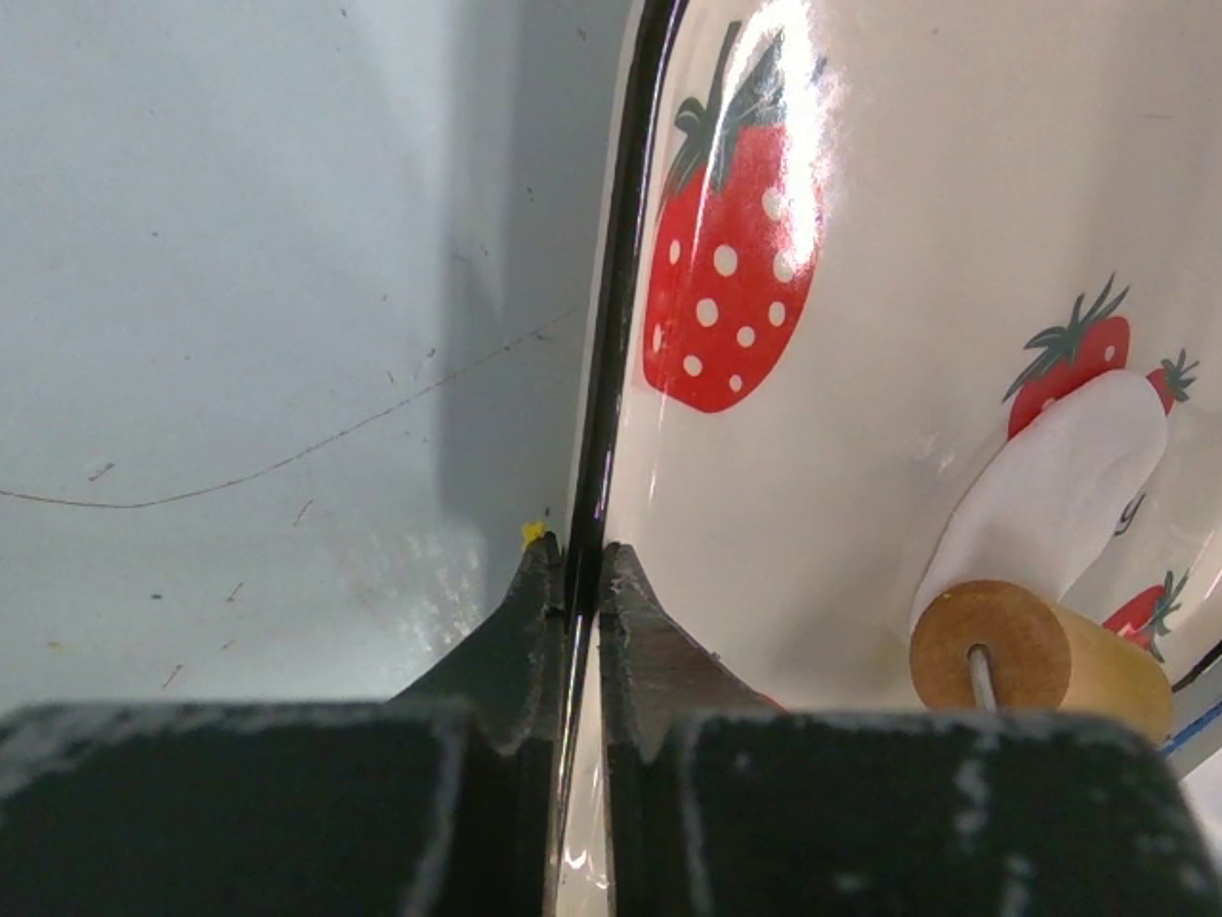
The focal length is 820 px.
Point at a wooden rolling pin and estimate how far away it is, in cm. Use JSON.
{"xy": [1011, 648], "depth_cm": 20.1}
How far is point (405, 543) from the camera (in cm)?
14.4
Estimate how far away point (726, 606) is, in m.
0.190
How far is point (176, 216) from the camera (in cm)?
10.3
